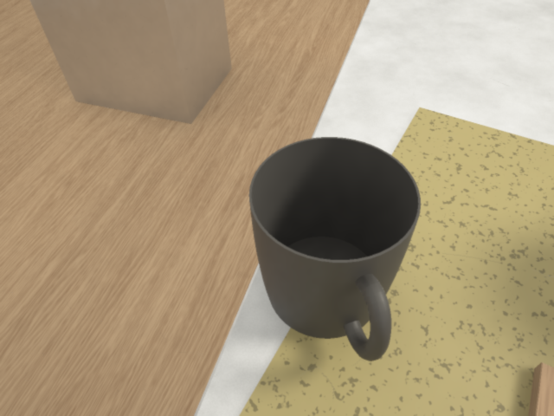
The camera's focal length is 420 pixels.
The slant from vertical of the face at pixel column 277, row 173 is 1 deg.
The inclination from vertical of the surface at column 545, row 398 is 90 deg.
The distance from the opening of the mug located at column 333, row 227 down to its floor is 88 mm.
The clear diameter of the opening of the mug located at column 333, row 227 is 85 mm.
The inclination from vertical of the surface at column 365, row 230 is 5 deg.
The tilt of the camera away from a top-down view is 41 deg.
